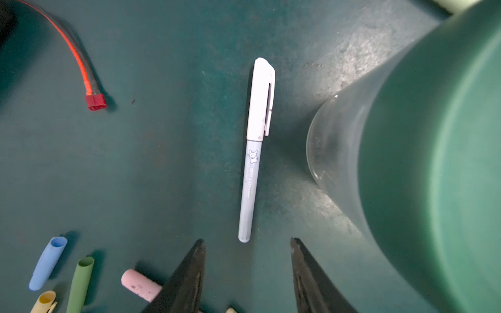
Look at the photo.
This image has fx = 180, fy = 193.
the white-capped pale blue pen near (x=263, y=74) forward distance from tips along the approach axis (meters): 0.081
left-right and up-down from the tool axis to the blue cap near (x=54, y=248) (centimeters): left: 18.9, down: 7.2
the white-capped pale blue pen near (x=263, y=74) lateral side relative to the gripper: right
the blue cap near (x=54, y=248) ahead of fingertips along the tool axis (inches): 2.2
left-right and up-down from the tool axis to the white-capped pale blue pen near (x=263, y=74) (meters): right: 0.014, up: 0.076
